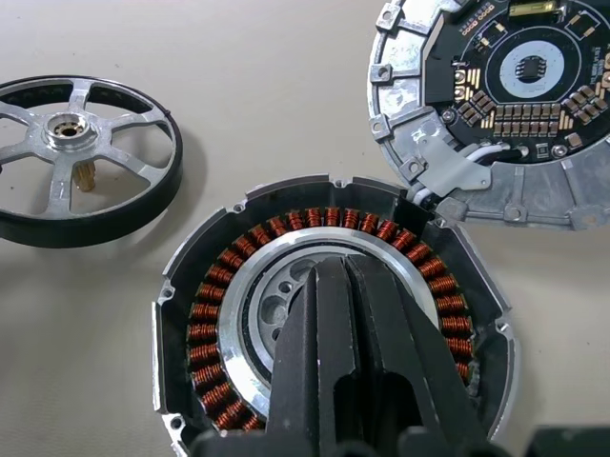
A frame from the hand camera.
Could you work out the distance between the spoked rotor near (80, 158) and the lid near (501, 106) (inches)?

5.7 inches.

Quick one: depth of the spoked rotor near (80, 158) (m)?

0.139 meters.

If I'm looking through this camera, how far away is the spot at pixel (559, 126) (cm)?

10.5 centimeters.

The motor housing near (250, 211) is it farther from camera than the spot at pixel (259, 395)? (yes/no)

Yes.

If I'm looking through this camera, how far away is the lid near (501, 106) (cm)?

10.9 centimeters.

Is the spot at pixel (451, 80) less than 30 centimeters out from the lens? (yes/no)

Yes.

